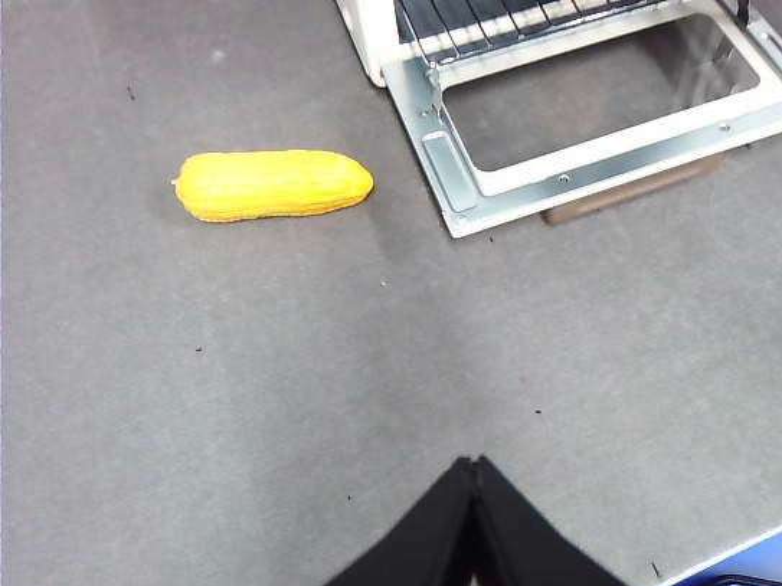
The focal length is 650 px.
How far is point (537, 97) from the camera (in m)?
0.530
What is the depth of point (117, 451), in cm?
42.2
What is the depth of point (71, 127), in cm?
52.4
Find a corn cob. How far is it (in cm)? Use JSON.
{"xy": [271, 185], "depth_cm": 45.8}
